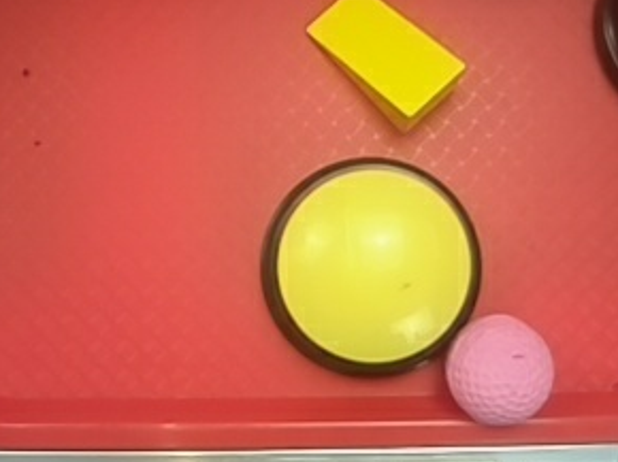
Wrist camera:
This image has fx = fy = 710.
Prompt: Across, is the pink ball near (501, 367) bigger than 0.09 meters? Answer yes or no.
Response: no

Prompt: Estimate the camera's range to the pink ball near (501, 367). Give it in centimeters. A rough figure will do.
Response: 26 centimeters

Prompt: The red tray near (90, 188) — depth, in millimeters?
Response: 291 millimeters

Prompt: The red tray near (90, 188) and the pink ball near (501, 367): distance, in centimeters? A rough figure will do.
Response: 18 centimeters

